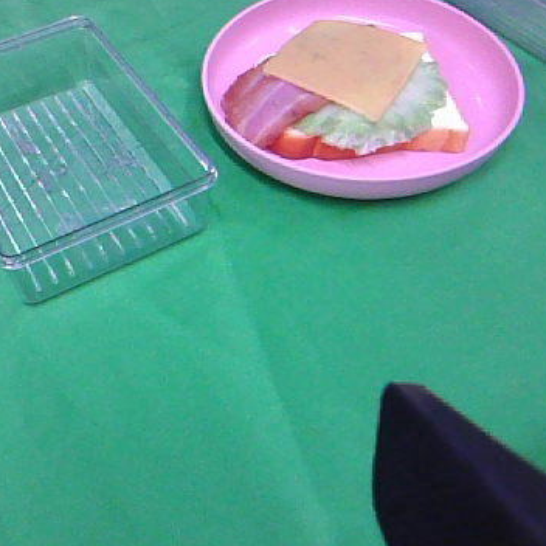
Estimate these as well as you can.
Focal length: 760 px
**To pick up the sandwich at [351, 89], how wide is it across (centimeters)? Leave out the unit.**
14.5

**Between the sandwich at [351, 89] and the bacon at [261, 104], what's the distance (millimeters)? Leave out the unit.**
59

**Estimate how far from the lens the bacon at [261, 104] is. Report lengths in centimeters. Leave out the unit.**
50.4

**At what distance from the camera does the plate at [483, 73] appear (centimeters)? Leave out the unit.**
53.3

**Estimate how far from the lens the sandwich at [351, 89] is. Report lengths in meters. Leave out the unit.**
0.503

